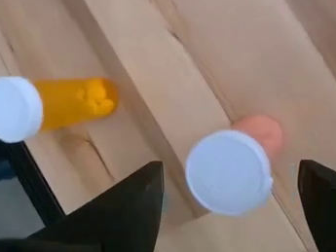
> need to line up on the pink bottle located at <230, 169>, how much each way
3 mm left and 7 mm up
